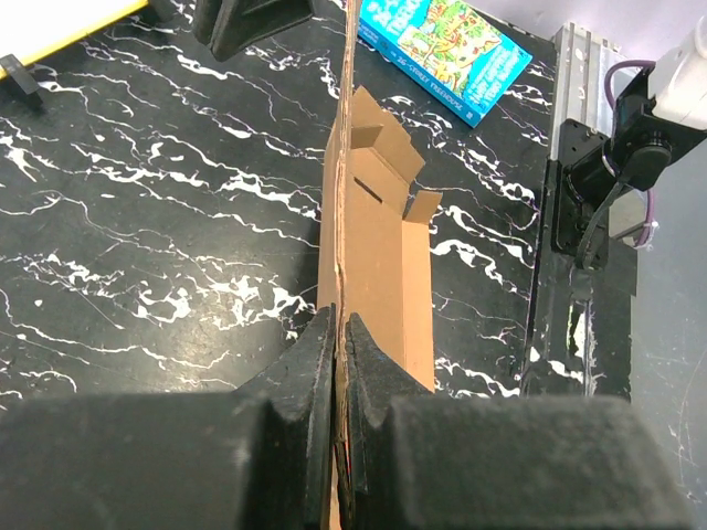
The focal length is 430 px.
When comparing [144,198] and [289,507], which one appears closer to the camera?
[289,507]

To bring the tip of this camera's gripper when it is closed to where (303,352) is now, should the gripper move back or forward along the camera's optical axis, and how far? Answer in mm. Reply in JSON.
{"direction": "back", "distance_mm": 46}

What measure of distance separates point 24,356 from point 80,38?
0.926ft

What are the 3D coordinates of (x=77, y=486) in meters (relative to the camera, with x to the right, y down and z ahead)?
(-0.018, 0.015, 0.029)

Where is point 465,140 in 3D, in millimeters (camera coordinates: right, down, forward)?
(140, -148, 503)

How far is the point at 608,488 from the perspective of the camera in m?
0.029

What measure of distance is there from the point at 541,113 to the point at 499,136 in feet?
0.288

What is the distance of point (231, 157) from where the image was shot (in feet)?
1.356

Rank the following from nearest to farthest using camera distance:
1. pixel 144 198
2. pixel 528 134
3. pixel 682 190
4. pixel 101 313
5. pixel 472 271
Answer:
pixel 101 313 → pixel 144 198 → pixel 472 271 → pixel 528 134 → pixel 682 190

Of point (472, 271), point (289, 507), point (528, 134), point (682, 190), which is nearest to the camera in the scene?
point (289, 507)

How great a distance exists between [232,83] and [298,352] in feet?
1.357

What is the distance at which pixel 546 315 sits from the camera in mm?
449

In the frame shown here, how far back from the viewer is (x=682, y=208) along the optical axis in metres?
0.568

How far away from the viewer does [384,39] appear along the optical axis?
0.499 meters

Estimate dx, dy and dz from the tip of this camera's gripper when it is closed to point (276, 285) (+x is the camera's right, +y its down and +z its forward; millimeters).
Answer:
(-59, -3, 232)

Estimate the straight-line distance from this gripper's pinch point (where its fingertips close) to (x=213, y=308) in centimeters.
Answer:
23.7

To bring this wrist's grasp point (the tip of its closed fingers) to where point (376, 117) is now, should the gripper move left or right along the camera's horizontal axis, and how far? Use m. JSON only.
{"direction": "right", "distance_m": 0.027}

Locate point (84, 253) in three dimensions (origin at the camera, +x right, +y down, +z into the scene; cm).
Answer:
(-21.1, -1.2, 34.7)

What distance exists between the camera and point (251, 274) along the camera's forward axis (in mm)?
379

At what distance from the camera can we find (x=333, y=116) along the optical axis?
0.463m

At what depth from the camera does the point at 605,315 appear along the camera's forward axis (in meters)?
0.469

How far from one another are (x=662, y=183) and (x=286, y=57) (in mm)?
515

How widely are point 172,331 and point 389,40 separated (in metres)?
0.397

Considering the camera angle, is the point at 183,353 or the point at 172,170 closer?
the point at 183,353

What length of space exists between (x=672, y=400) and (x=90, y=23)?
68.7cm

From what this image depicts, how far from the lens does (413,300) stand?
0.409m

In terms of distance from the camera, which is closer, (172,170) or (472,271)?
(172,170)
